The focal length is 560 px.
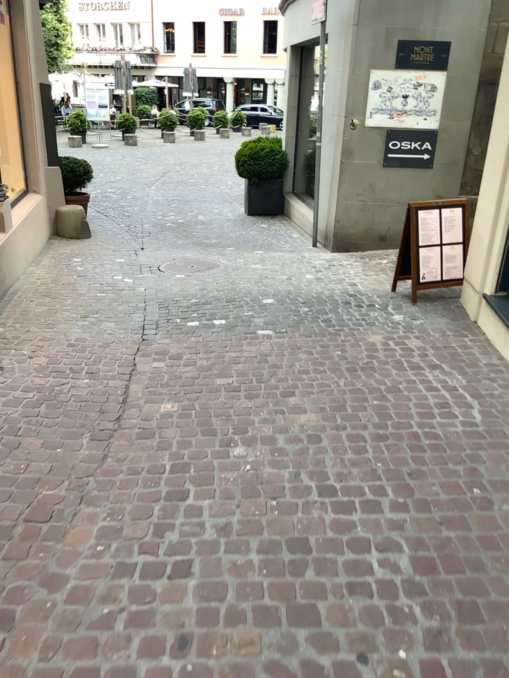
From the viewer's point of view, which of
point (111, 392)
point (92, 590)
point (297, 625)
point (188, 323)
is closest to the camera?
point (297, 625)

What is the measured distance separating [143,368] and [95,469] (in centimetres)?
116

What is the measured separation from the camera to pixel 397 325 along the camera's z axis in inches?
172

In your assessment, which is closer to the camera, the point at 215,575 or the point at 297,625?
the point at 297,625

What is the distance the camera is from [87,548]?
2074 mm

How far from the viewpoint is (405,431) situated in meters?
2.84

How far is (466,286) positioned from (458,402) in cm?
190

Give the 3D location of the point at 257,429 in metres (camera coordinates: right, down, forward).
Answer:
(0.02, 0.50, 2.90)

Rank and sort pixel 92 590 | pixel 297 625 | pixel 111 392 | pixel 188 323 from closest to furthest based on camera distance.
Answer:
pixel 297 625, pixel 92 590, pixel 111 392, pixel 188 323

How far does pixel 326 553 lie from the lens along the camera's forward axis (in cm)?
204

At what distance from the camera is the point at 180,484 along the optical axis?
2.45 m

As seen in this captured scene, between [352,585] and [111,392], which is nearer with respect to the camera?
[352,585]

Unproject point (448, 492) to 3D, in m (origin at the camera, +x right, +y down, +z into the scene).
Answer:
(0.81, 0.67, 2.36)

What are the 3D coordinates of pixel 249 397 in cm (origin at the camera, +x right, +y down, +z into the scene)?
(-2, 38, 325)

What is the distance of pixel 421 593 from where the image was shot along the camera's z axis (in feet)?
6.12

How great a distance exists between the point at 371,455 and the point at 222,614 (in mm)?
1121

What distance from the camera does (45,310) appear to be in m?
4.64

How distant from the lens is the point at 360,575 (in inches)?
76.6

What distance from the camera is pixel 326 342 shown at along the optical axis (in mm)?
4059

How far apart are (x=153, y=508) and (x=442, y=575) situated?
3.68 ft

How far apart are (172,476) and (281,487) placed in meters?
0.49

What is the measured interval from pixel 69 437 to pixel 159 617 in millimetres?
1264

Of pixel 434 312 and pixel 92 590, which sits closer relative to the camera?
pixel 92 590
